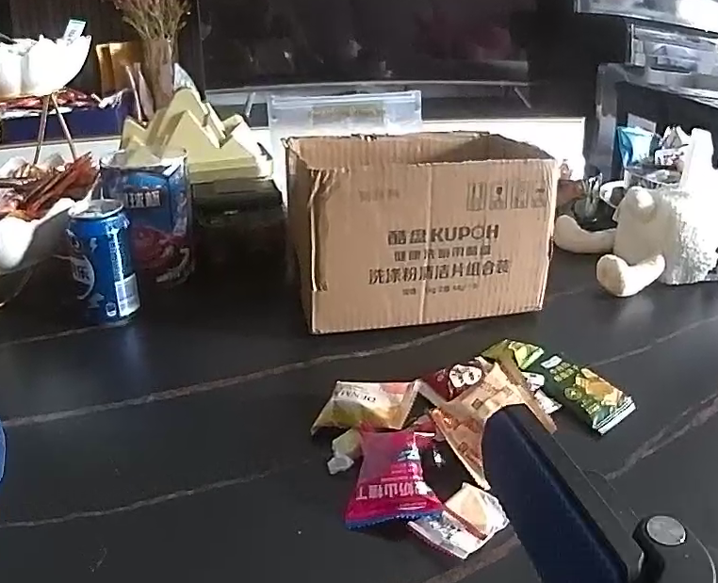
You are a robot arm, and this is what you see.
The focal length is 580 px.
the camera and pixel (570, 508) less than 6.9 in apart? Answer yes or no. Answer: yes
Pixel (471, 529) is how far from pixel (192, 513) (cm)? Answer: 16.5
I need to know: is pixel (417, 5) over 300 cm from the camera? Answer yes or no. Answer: no
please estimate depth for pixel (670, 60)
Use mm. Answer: 1563
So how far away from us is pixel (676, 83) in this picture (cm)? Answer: 162.4
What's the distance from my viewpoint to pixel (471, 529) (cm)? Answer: 31.3
